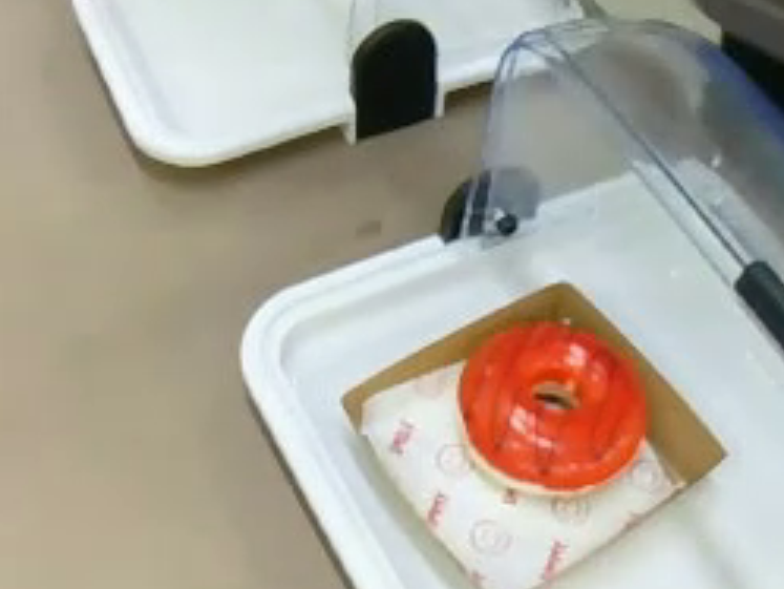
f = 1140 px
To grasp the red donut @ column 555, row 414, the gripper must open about 9.0 centimeters.
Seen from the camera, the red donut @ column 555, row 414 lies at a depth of 53.9 centimeters.
